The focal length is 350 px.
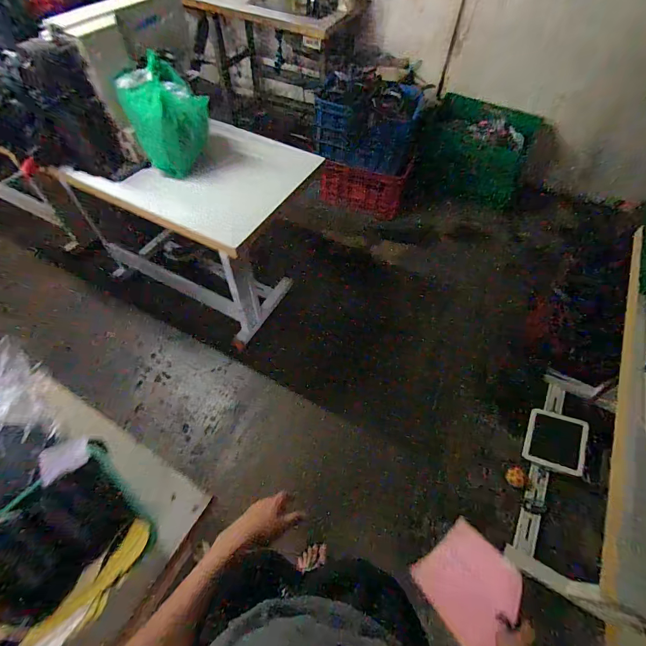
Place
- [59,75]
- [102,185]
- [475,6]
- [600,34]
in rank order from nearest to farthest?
[59,75], [102,185], [600,34], [475,6]

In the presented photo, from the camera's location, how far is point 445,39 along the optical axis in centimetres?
208.3

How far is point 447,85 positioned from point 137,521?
2.868 metres

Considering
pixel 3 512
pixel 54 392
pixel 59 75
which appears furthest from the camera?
pixel 59 75

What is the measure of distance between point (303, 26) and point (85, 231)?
5.834 ft

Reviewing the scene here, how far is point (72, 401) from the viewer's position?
2.545 feet

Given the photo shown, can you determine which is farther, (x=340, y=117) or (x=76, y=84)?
(x=340, y=117)

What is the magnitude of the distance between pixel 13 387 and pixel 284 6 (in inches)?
96.64

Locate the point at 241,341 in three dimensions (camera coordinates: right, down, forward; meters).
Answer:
(-0.366, 0.083, 1.549)

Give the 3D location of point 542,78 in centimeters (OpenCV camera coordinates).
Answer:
(131.8, -147.3, 208.7)

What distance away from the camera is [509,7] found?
1949 mm

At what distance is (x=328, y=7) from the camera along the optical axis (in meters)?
2.028

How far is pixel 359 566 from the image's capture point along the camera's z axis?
0.483 metres

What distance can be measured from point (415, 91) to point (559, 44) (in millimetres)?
790

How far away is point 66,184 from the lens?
1199 mm

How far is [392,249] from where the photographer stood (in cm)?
144.1

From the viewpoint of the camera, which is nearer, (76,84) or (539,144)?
(76,84)

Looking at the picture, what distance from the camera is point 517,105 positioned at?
7.445 ft

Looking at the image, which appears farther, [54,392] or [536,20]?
[536,20]

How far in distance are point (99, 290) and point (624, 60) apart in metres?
2.745

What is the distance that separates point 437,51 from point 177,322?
220.8 centimetres

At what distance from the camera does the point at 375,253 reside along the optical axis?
1.442 m

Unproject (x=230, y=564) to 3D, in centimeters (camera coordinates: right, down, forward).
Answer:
(-12.3, 32.1, 46.1)
